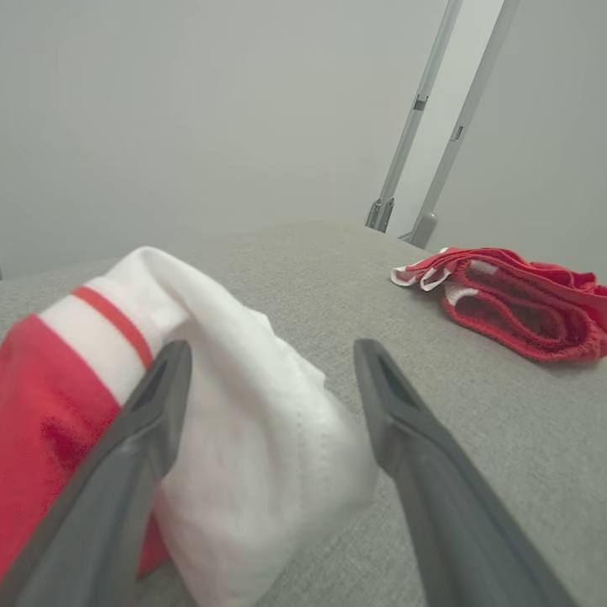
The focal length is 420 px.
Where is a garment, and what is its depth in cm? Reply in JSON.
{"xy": [535, 304], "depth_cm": 30.1}
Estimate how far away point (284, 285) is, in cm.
33.2
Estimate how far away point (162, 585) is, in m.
0.130
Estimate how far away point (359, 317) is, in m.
0.310
